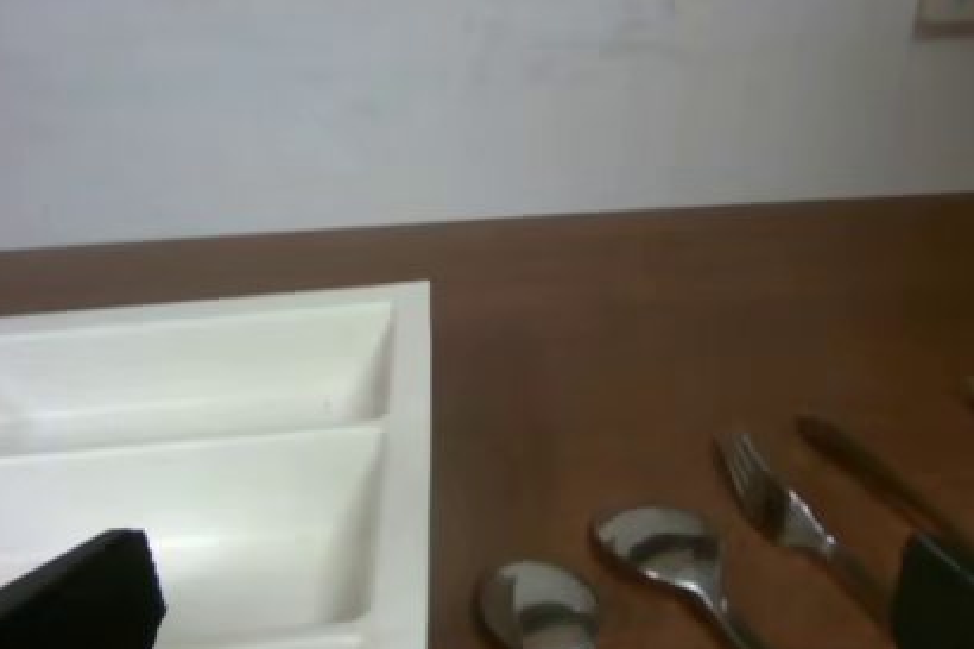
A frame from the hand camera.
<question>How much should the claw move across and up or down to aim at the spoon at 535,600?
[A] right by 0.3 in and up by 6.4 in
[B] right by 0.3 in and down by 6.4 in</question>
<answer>B</answer>
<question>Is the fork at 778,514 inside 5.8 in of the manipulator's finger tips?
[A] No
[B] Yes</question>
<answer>A</answer>
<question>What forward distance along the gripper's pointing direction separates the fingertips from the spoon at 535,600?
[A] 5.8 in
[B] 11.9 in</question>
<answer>A</answer>
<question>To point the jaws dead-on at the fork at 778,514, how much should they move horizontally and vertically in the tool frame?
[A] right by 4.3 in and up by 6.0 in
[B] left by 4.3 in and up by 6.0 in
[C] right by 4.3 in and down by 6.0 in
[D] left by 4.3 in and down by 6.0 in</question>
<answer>C</answer>
